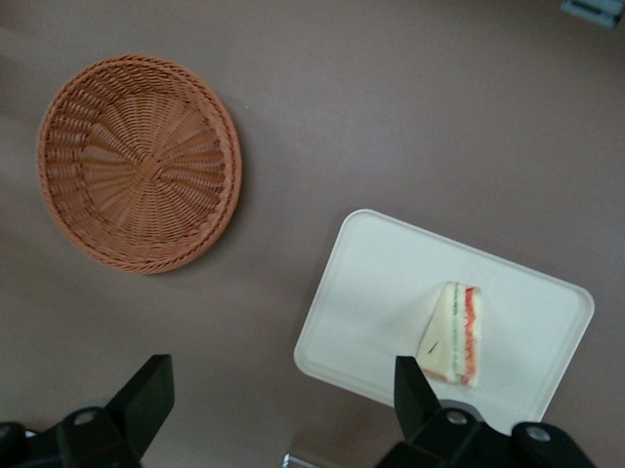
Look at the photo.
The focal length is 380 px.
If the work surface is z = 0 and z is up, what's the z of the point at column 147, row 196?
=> Approx. 1.5 centimetres
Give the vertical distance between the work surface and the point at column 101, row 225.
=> Approx. 2.0 centimetres
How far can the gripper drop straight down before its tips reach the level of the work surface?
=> Approx. 39.8 centimetres
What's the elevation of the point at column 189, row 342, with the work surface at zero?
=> Approx. 0.0 centimetres
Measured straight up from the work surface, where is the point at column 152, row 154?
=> Approx. 1.7 centimetres
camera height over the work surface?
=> Approx. 55.3 centimetres
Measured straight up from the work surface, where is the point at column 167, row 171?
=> Approx. 1.6 centimetres
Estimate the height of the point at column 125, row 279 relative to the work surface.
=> Approx. 0.0 centimetres
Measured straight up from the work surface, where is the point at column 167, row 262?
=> Approx. 5.3 centimetres
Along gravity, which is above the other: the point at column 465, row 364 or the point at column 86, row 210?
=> The point at column 465, row 364
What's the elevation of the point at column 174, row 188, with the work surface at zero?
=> Approx. 1.6 centimetres
